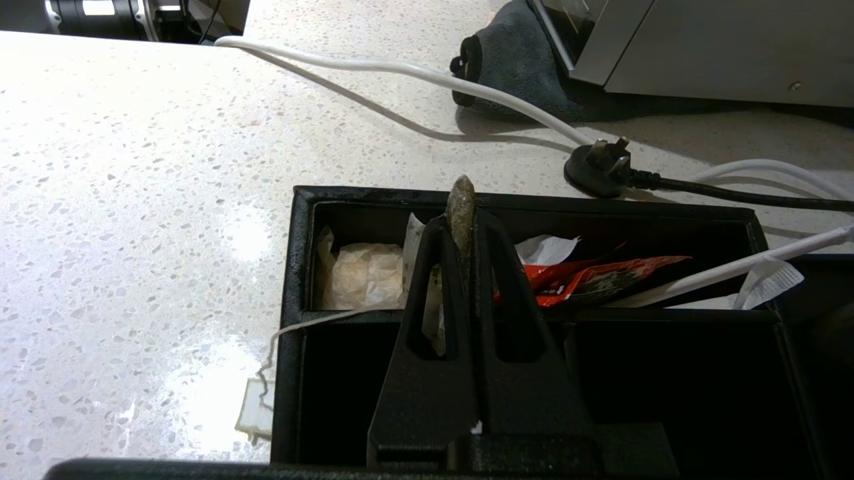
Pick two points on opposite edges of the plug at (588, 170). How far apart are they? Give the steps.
Physical span ≈ 3.8 cm
Endpoints: (564, 173), (630, 166)
Span in pixels = sqrt((630 - 564)^2 + (173 - 166)^2) = 66 px
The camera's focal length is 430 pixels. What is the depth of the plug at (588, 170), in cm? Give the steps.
Distance from the camera = focal length * physical span / span in pixels = 430 * 3.8 / 66 = 24.8 cm
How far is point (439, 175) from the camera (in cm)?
25.8
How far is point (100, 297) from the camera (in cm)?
19.1
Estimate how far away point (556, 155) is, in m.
0.283
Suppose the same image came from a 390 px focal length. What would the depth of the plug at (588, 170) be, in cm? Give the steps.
Distance from the camera = focal length * physical span / span in pixels = 390 * 3.8 / 66 = 22.5 cm
